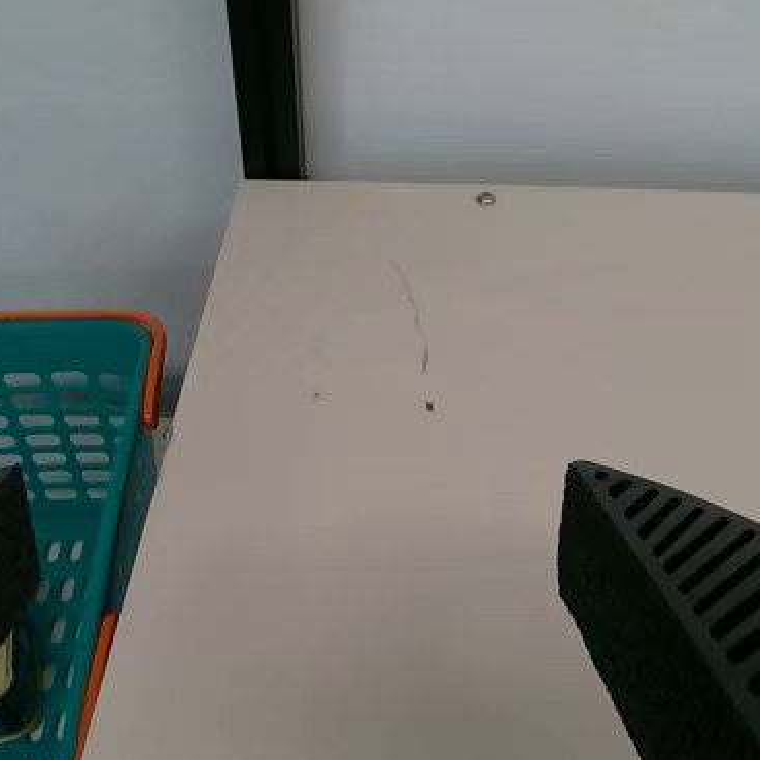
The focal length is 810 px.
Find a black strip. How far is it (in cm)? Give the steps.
Location: (268, 48)
Edge pixels: (236, 89), (297, 85)
Size in the image = √((297 - 236)² + (89 - 85)²) = 61 px
Real size ≈ 3.9 cm
Distance = focal length × real size / size in the image = 810 × 3.9 / 61 = 51.8 cm
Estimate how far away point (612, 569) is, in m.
0.110
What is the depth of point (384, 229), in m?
0.513
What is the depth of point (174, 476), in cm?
37.8
